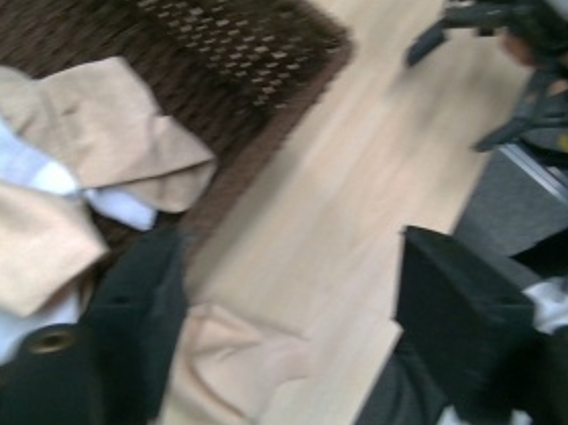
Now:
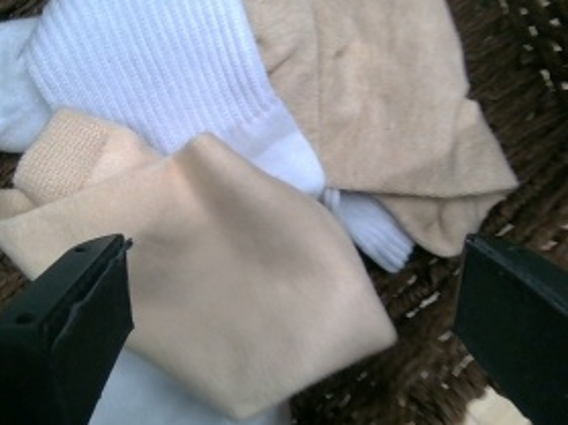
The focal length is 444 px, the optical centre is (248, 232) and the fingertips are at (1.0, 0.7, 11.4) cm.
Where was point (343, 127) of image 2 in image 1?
[87, 151]
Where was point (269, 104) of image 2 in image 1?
[23, 150]
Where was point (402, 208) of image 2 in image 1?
[136, 189]
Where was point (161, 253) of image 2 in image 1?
out of view
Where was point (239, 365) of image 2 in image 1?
[15, 285]
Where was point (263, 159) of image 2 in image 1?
[35, 182]
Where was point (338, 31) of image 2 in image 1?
[63, 100]
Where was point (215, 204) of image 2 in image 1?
out of view
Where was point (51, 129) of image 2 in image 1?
out of view
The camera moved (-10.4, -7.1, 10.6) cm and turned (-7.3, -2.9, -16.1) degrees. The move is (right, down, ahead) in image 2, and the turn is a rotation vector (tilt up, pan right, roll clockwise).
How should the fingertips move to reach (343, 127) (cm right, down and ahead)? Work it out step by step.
In image 1: (87, 151)
Lens distortion: small
With the camera's turn undone = (87, 151) rotated by (7.3, 2.9, 16.1) degrees = (143, 53)
Parallax in x = 143 - 343 = -200 px
Pixels from centre = 143 - 248 = -105 px
Depth = (focal length × move right - pixels from centre × move ahead) / parallax = (444 × (-10.4) - (-105) × 10.6) / (-200) = (-4617.6 - (-1113)) / (-200) = -3504.6 / (-200) = 17.5 cm
Right of the camera = (x - centre x) × depth / focal length = (343 - 248) × 17.5 / 444 = 3.7 cm
Down from the camera = (y - centre y) × depth / focal length = (127 - 232) × 17.5 / 444 = -4.1 cm
From the fingertips = (right, down, depth) - fingertips = (3.7, -4.1, 17.5) - (1.0, 0.7, 11.4) = (2.7, -4.8, 6.1) cm
If I closed now, would that point be between the fingertips? no
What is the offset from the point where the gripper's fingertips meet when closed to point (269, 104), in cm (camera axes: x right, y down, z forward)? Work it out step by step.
In image 1: (23, 150)
Lens distortion: small
With the camera's turn undone = (23, 150) rotated by (7.3, 2.9, 16.1) degrees = (82, 35)
Parallax in x = 82 - 269 = -187 px
Pixels from centre = 82 - 248 = -166 px
Depth = (focal length × move right - pixels from centre × move ahead) / parallax = (444 × (-10.4) - (-166) × 10.6) / (-187) = (-4617.6 - (-1759.6)) / (-187) = -2858 / (-187) = 15.3 cm
Right of the camera = (x - centre x) × depth / focal length = (269 - 248) × 15.3 / 444 = 0.7 cm
Down from the camera = (y - centre y) × depth / focal length = (104 - 232) × 15.3 / 444 = -4.4 cm
From the fingertips = (right, down, depth) - fingertips = (0.7, -4.4, 15.3) - (1.0, 0.7, 11.4) = (-0.3, -5.1, 3.9) cm
If I closed now, would that point be between the fingertips? no
